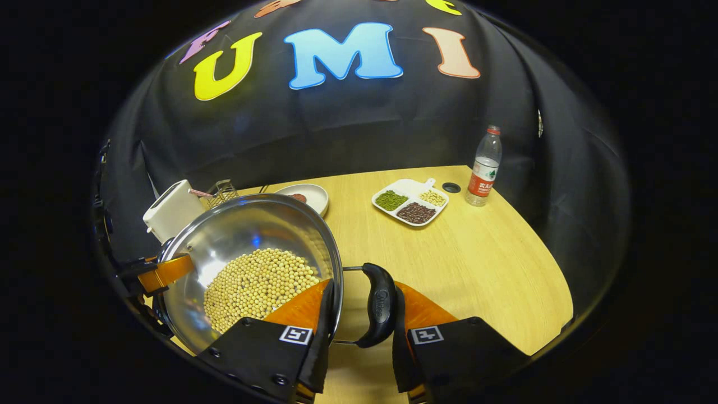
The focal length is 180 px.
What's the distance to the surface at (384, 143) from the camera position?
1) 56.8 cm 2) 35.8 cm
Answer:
1) 56.8 cm
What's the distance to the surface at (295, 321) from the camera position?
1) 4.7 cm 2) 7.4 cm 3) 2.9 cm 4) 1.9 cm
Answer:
2) 7.4 cm
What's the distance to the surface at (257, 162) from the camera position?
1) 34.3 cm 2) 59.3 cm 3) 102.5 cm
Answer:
2) 59.3 cm
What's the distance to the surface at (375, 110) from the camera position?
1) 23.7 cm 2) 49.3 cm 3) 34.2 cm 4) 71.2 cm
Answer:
2) 49.3 cm
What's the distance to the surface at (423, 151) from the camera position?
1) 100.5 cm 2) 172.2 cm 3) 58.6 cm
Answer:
3) 58.6 cm
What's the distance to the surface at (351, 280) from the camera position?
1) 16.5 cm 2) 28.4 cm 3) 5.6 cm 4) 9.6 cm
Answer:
2) 28.4 cm
